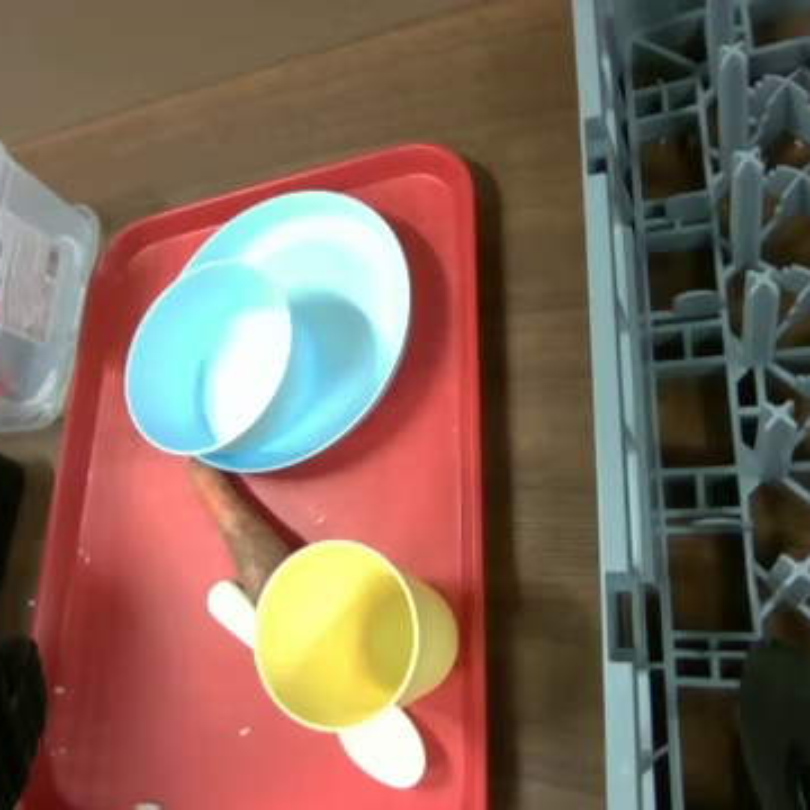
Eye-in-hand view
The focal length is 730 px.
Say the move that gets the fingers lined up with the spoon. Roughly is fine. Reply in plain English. You'd go 0 cm left and 23 cm down.
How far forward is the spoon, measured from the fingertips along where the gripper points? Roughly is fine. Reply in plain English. Approx. 18 cm.
